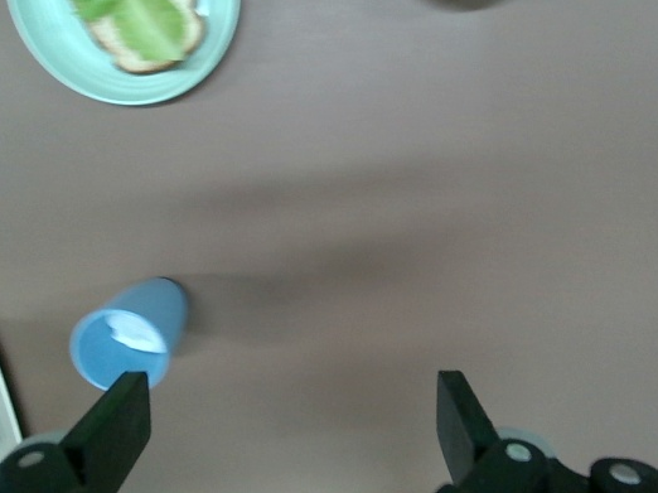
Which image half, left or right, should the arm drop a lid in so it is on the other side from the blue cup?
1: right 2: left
1: right

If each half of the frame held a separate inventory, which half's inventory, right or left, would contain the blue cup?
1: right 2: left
2: left

